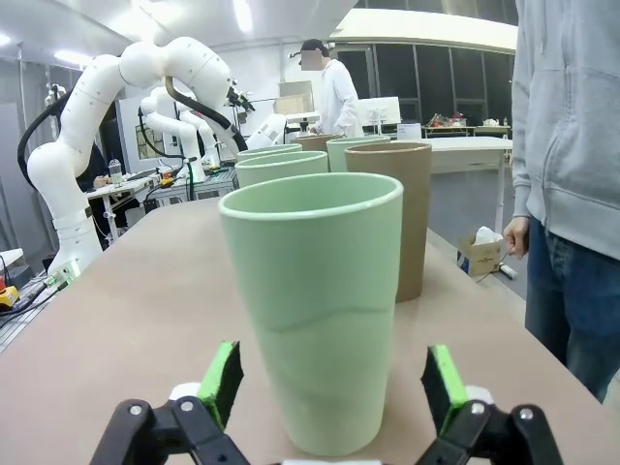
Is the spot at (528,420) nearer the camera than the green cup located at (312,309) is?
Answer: yes
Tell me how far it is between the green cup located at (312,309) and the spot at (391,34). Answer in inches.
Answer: 267.4 inches
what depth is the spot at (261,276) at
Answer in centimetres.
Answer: 14.4 centimetres
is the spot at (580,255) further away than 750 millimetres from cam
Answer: no
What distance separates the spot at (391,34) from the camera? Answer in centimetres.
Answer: 547.9 centimetres
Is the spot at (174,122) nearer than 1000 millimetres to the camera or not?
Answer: no
